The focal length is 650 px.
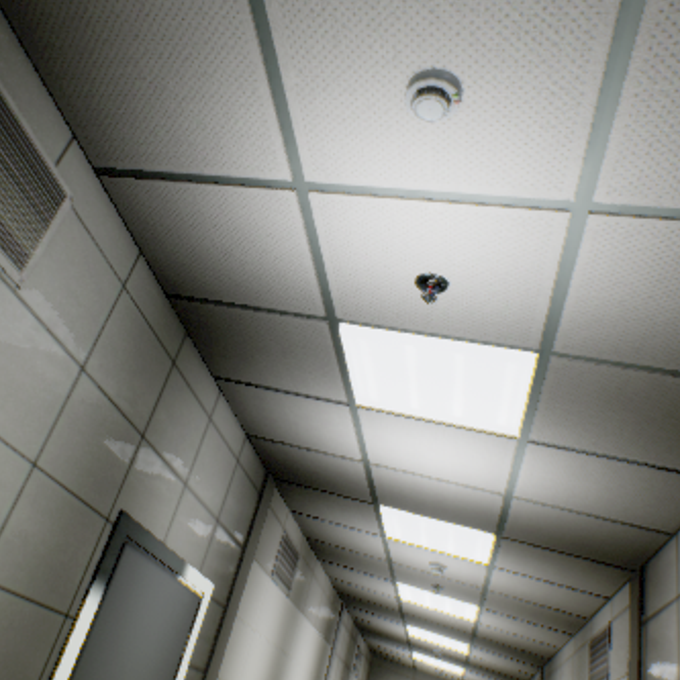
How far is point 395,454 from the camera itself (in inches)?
190

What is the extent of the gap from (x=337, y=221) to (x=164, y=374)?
65.8 inches

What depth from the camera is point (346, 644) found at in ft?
40.4

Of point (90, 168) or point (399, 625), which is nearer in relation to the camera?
point (90, 168)

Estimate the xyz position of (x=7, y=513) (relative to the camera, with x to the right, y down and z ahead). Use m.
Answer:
(-1.41, 0.73, 2.63)

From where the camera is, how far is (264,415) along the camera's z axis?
15.9ft

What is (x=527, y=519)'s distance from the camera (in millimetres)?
5230

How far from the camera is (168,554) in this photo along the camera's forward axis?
166 inches

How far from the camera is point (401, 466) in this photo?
4.99 meters

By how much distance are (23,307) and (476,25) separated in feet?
6.39

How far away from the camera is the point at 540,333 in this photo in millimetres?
3077

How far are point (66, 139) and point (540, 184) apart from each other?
6.13 ft

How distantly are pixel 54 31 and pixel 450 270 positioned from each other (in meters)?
1.81

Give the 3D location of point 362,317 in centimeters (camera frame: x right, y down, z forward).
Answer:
(9, -12, 332)

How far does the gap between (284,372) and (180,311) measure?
779 mm

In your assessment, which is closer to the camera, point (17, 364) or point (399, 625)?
point (17, 364)

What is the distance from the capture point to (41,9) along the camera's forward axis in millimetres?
2052

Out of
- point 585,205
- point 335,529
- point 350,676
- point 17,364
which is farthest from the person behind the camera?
point 350,676

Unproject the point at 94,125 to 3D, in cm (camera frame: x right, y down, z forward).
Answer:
(-102, -89, 251)

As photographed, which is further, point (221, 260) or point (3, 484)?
point (221, 260)

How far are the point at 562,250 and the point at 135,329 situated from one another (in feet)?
6.91

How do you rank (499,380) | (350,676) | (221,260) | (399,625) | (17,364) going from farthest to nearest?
1. (350,676)
2. (399,625)
3. (499,380)
4. (221,260)
5. (17,364)

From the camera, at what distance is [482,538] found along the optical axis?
5943mm
